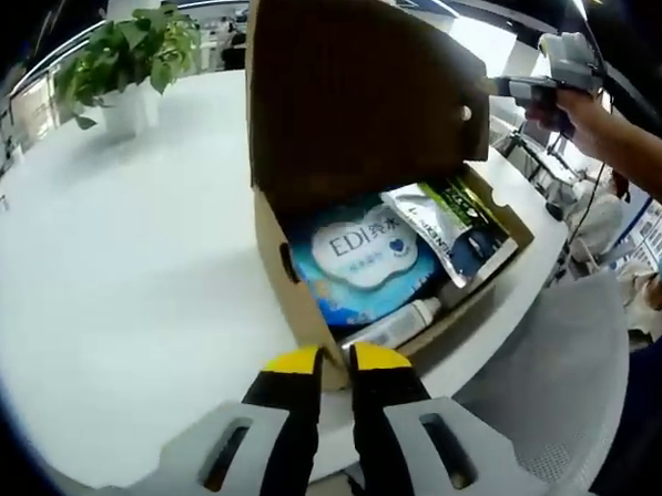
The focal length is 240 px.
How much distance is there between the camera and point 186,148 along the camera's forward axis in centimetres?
32.9

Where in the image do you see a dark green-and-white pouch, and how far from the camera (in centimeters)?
(452, 225), 22.2 centimeters

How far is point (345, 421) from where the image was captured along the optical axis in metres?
0.155

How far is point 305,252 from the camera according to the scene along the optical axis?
0.694ft

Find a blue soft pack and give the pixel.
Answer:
[362, 256]

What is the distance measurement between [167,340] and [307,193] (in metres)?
0.192

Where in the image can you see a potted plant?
(129,62)

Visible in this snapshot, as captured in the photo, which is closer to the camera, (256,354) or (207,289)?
(256,354)

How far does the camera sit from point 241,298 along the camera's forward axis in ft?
0.674

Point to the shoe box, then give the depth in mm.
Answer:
(286, 276), 151 mm

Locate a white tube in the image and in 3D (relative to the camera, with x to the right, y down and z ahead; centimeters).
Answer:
(400, 322), at (6.0, 6.4, 18.7)

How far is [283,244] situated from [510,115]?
5.229 meters

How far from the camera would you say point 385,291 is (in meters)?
0.205

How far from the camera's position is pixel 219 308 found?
0.194 metres

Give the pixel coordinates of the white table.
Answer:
(118, 267)

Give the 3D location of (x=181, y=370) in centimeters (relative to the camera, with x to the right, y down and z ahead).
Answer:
(-12.9, 10.6, 15.1)

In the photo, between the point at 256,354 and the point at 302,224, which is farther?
the point at 302,224

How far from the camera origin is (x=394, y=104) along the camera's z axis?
0.603 feet

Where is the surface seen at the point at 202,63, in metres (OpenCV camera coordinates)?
(-1.729, -2.418, 2.006)

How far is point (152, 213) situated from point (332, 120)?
251mm

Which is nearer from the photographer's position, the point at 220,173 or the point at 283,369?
the point at 283,369

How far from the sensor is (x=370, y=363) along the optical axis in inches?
3.49

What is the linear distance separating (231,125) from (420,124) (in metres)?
0.372
